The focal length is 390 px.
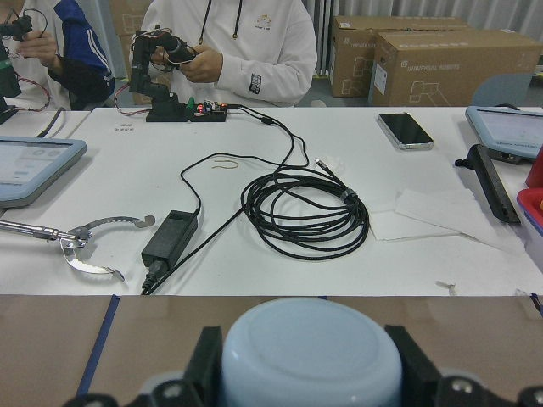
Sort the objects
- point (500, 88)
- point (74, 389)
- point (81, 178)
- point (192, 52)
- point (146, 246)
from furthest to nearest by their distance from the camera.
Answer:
point (500, 88), point (192, 52), point (81, 178), point (146, 246), point (74, 389)

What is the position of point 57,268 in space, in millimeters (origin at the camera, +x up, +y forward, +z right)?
(-98, 592, -325)

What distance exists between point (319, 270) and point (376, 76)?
230.7cm

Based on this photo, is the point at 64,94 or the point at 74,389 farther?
the point at 64,94

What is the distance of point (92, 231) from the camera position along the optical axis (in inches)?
25.91

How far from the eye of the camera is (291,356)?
116 mm

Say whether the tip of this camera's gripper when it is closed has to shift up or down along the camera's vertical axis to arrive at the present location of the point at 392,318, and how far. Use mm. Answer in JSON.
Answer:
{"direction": "down", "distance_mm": 68}

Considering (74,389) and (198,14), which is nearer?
(74,389)

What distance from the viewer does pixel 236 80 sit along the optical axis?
1165mm

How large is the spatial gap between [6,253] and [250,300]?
432 mm

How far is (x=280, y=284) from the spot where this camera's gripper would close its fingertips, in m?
0.41

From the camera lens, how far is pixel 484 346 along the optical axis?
0.40 m

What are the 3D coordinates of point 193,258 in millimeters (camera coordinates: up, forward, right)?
(-85, 611, -123)

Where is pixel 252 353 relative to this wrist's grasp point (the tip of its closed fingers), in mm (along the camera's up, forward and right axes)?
(13, -43, -18)

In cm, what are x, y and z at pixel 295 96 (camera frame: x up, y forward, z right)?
(35.7, 131.3, 7.4)

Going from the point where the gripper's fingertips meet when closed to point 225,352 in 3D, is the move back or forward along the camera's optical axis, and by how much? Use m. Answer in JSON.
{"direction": "back", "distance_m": 0.036}

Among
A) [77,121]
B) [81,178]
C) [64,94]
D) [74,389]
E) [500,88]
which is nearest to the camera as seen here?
[74,389]

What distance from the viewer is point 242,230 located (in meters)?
0.66

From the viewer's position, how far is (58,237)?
616 millimetres

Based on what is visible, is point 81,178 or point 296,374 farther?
point 81,178

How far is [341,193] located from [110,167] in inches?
18.62

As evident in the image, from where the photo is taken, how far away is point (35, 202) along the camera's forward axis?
0.72 metres

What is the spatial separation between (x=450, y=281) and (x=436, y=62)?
2100 mm

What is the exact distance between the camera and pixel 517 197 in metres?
0.67

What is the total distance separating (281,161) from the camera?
829 mm

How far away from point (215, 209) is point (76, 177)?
30.6cm

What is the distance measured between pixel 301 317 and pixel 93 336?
359 mm
